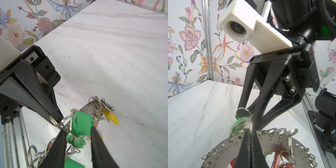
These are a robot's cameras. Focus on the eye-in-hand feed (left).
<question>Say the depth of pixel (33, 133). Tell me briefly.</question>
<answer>It's 0.309 m away.</answer>
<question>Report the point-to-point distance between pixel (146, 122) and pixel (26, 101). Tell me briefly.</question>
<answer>My estimate is 0.288 m.</answer>
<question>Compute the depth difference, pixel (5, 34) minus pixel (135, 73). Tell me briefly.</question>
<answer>Around 0.162 m, I think.</answer>
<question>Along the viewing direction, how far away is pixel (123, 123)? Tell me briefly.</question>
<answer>Looks like 0.272 m.</answer>
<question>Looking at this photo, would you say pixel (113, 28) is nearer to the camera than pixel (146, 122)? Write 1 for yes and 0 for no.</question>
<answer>0</answer>
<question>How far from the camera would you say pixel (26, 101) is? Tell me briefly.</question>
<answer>Maybe 0.098 m.</answer>
